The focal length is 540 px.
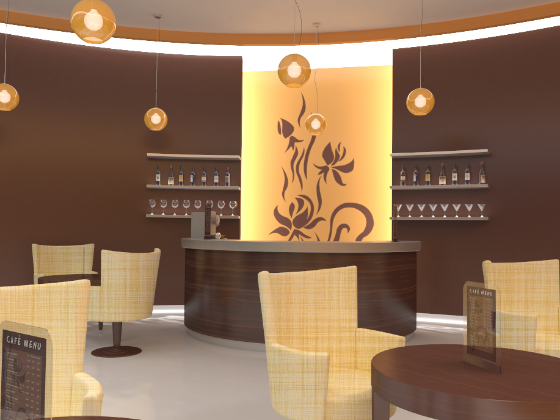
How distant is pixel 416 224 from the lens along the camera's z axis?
7501mm

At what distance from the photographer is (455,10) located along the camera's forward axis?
6.83 metres

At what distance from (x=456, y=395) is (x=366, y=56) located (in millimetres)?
7174

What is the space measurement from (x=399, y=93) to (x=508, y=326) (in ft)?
15.3

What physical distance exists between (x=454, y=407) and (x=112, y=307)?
151 inches

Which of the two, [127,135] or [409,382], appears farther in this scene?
[127,135]

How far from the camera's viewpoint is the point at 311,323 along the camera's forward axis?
9.83 feet

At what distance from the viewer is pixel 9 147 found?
23.6 ft

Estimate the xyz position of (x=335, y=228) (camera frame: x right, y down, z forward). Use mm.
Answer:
(871, 293, 8506)

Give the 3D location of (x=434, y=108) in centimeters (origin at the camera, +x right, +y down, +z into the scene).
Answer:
(212, -139, 748)

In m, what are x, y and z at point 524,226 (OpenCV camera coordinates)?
(3.11, 0.21, 6.91)

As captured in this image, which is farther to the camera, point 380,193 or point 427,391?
point 380,193

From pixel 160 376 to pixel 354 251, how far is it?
2182 millimetres

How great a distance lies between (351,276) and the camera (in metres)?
3.05

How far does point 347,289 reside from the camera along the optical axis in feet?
10.0

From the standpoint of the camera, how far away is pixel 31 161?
7311 mm

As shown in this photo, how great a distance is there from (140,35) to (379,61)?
3662mm

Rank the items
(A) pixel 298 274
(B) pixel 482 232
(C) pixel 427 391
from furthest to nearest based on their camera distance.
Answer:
(B) pixel 482 232
(A) pixel 298 274
(C) pixel 427 391

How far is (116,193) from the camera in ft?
25.4

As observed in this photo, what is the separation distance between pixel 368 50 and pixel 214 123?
8.25 ft

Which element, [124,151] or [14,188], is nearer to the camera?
[14,188]

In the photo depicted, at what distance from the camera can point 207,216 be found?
6.25m

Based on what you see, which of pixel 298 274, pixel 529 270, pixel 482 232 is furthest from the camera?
pixel 482 232
